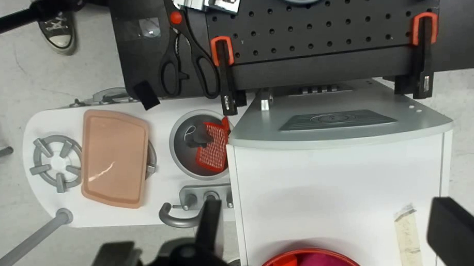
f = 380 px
Operator: Test: the pink tray width greater than 7 centimeters?
[A] No [B] Yes
Robot: [B]
Operator: How far is the white table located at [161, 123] from where the picture was taken?
[A] 59.4 centimeters [B] 85.1 centimeters
Robot: [B]
Operator: Say how far the pink tray located at [115, 158] is from the white table.
[A] 13.4 centimeters [B] 26.3 centimeters
Robot: [A]
